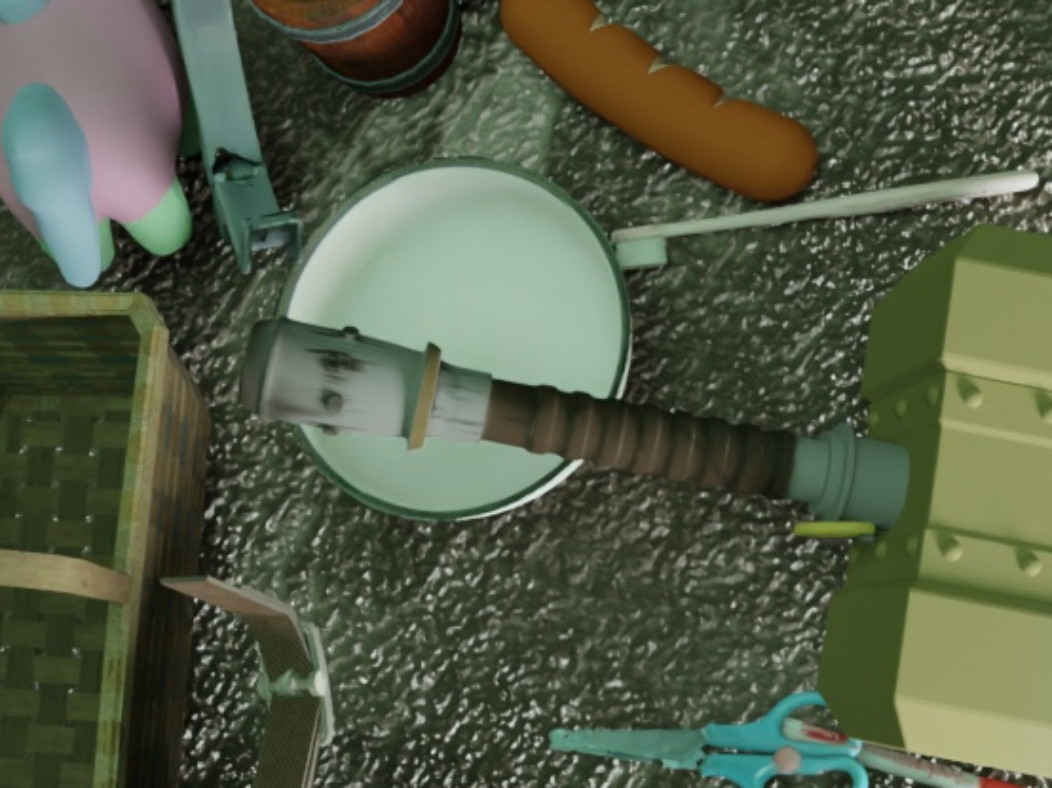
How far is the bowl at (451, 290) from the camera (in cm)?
74.4
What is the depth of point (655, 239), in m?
0.739
